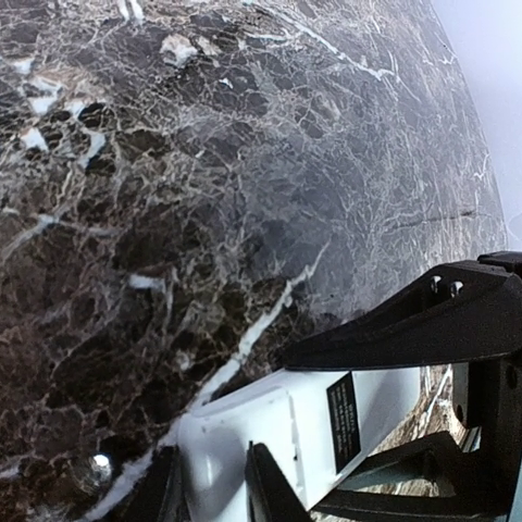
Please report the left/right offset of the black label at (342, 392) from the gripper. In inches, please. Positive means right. 1.8
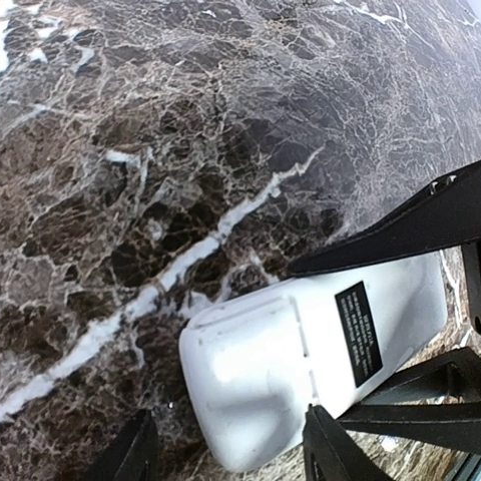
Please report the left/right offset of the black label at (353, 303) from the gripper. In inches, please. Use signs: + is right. 1.7
